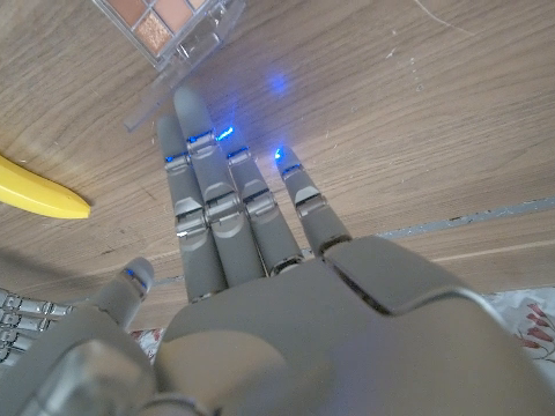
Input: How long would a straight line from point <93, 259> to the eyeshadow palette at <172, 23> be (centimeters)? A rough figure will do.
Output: Somewhere around 38 centimeters.
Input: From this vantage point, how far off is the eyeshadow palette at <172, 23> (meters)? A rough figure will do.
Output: Approximately 0.15 meters.
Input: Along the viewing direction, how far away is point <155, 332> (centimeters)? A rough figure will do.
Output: It's about 73 centimeters away.
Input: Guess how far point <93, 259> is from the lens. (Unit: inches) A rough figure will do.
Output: It's roughly 15 inches from the lens.
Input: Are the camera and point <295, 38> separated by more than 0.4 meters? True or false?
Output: False
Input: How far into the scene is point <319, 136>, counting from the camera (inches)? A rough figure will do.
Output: The depth is 9 inches.
